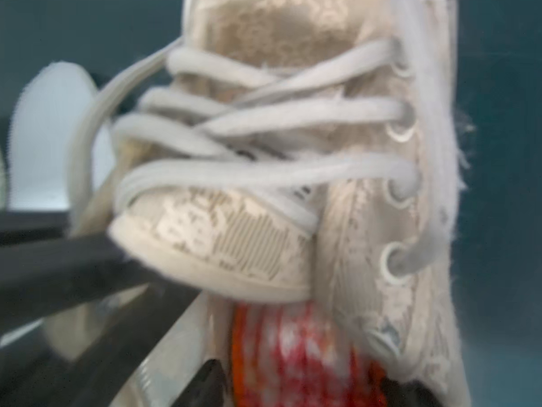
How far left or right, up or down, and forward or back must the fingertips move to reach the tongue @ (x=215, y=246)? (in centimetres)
left 1.8cm, up 5.2cm and back 0.8cm
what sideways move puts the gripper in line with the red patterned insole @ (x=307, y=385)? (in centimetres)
right 0.3cm
